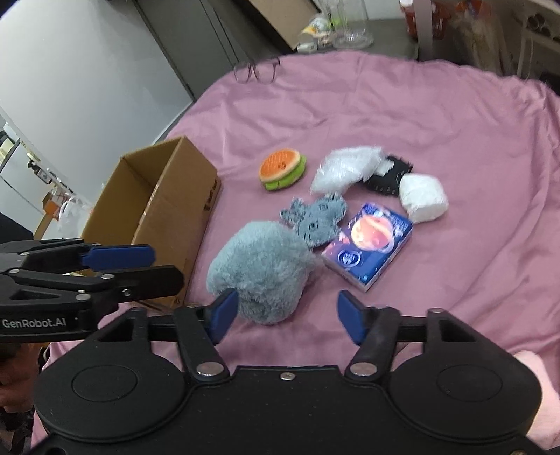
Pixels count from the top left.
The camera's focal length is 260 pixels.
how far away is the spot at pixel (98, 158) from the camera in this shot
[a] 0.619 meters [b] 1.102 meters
b

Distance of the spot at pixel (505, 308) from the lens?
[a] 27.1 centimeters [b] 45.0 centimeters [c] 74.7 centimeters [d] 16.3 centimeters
d

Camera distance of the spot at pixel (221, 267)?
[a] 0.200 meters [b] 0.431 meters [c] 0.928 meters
a

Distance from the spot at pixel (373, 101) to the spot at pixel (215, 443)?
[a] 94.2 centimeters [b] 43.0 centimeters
b

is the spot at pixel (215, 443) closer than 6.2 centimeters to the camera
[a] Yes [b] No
a

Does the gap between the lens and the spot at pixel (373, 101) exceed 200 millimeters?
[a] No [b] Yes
b

